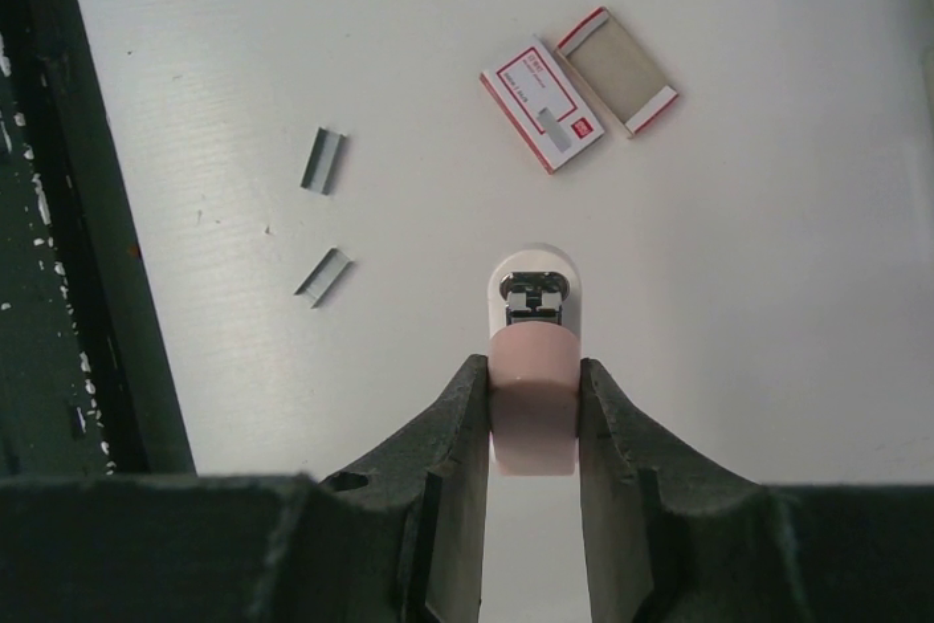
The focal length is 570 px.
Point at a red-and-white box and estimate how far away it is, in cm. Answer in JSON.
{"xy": [527, 85], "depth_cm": 31.9}
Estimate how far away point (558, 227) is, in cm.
33.6
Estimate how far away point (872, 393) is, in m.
0.36
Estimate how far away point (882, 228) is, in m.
0.36
